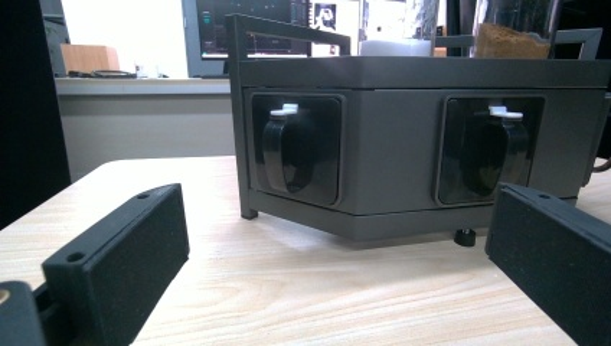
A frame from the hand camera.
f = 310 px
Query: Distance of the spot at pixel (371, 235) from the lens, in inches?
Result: approximately 7.1 inches
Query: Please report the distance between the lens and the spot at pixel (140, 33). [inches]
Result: approximately 119.6 inches
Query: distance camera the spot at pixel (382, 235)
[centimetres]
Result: approximately 18.1 centimetres
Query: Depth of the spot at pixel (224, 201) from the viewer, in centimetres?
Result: approximately 26.5 centimetres
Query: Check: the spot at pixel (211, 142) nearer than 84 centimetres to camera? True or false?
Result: false
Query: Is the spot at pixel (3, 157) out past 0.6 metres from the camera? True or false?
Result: true
